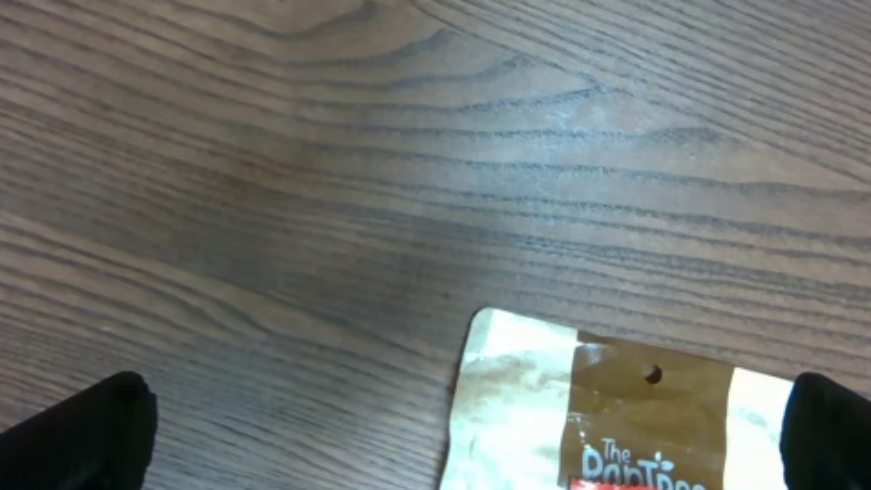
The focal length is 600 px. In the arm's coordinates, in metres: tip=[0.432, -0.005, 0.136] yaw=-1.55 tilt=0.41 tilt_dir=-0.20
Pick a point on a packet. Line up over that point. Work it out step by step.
Packet: pixel (587, 406)
Going straight down, the gripper lands at: (425, 259)
Offset right in the image ≈ 0.067 m
Offset up in the image ≈ -0.061 m
Image right, in the arm's axes = (cos(yaw), sin(yaw)) = (cos(-1.55), sin(-1.55)) = (0.021, -1.000)
Image up, in the arm's axes = (-sin(yaw), cos(yaw)) = (1.000, 0.021)
Move = offset right × image right + offset up × image up = 0.067 × (0.021, -1.000) + (-0.061) × (1.000, 0.021) = (-0.060, -0.068) m
Target = tip + move = (0.432, -0.005) + (-0.060, -0.068) = (0.372, -0.073) m
Length of the move = √((-0.060)² + (-0.068)²) = 0.091 m
Already lined up (within 0.02 m)? 0.091 ≥ 0.02, so no
